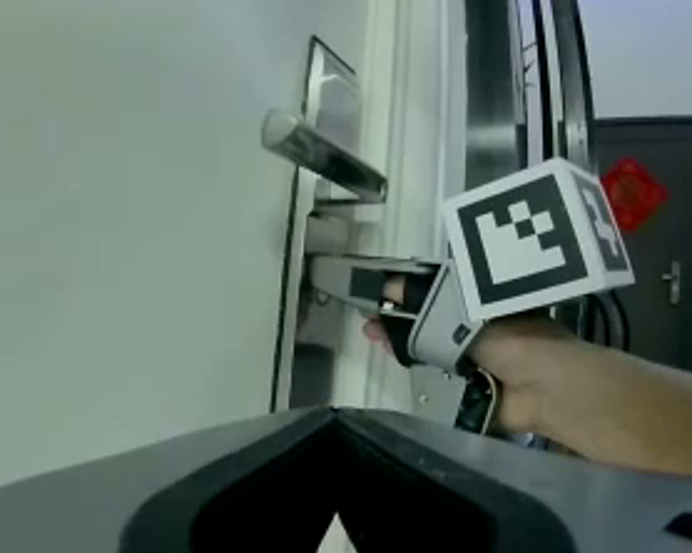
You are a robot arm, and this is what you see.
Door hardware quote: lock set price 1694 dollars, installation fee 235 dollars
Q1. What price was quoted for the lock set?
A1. The lock set was quoted at 1694 dollars.

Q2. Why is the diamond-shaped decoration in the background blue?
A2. It's actually red, not blue.

Q3. Does the dark door at (x=655, y=220) fall at a range of less than 2000 mm from the camera? Answer yes or no.
A3. no

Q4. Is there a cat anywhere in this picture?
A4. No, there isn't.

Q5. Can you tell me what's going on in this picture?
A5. Someone's hand is holding a grey gripper device with a black-and-white marker cube on it, up against the lock plate of a pale door below its lever handle.

Q6. At what distance from the camera does the surface at (x=314, y=340) appear? Report lengths in mm.
A6. 302

